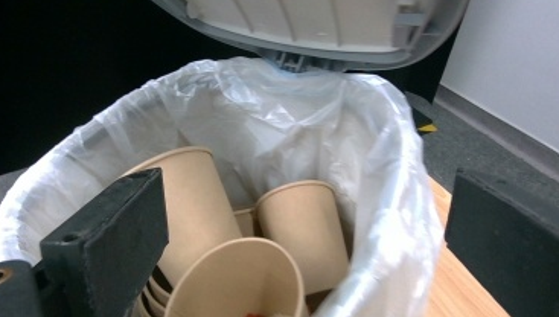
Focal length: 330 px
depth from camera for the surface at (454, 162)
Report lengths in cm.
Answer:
137 centimeters
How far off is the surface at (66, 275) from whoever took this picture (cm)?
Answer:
6 centimeters
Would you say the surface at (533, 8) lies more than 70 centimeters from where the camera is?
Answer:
yes
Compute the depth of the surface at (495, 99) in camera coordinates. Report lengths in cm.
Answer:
144 centimeters
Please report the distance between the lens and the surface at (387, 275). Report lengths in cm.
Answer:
13 centimeters
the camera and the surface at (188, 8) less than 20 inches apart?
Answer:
yes
